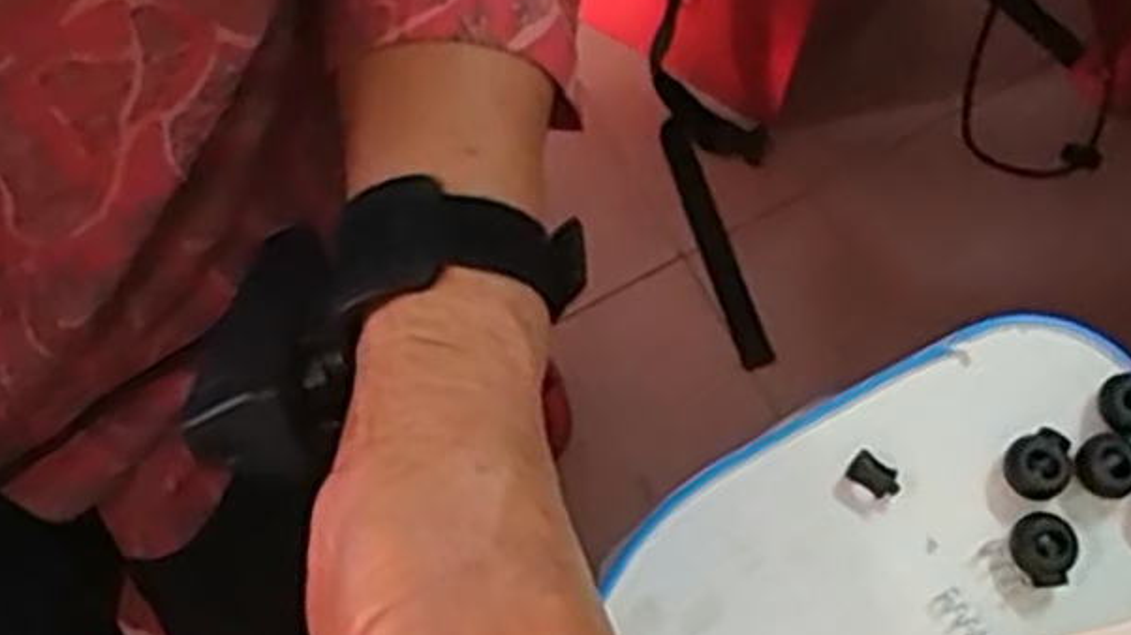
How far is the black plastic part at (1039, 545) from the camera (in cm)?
36.6
